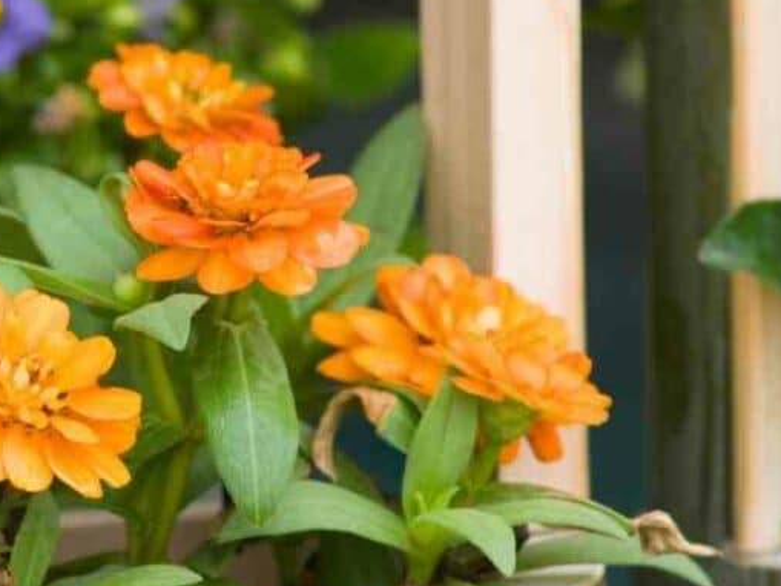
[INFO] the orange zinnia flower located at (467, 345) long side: 0.055 meters
